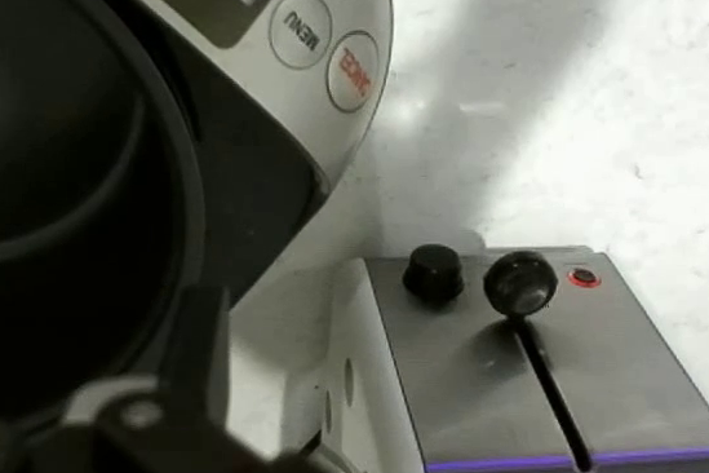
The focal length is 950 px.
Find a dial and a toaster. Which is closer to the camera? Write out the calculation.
Dial: pixel (431, 274), depth ~ 43.9 cm
Toaster: pixel (460, 388), depth ~ 39.8 cm
Depths: 39.8 < 43.9
Answer: toaster
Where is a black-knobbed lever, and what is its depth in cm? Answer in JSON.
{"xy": [522, 282], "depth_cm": 41.7}
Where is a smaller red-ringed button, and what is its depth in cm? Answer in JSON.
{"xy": [583, 278], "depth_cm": 46.3}
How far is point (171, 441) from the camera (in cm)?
11.1
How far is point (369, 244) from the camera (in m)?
0.50
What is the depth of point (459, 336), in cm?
42.4
